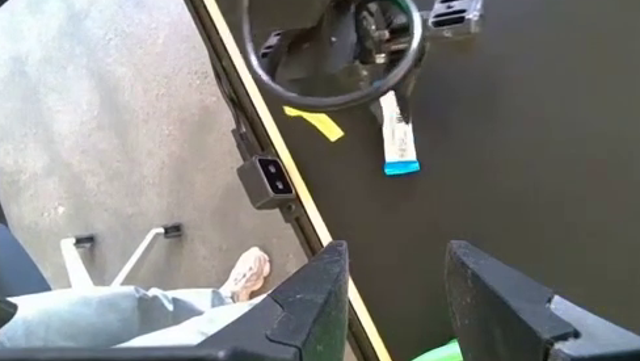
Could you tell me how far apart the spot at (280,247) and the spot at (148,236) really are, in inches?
about 18.2 inches
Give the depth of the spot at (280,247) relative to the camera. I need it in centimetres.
about 137.2 centimetres
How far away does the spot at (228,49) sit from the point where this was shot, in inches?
about 19.4 inches
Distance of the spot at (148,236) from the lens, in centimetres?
about 148.8 centimetres
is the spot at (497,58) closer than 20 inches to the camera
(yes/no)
yes
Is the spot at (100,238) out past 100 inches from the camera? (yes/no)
no
